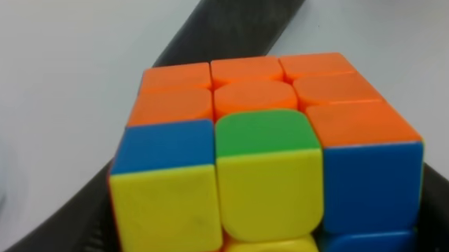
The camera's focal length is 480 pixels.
the puzzle cube at x=373, y=151 aperture needed ... 0.017 m.
depth reading for the puzzle cube at x=373, y=151 ... 0.082 m.
the puzzle cube at x=373, y=151 long side ... 0.025 m.
